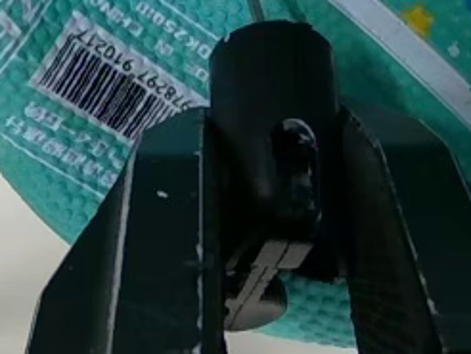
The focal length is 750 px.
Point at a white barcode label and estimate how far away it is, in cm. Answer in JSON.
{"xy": [92, 75], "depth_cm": 12.4}
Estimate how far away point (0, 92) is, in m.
0.12
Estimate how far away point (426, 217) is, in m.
0.07
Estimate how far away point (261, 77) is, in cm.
9.5
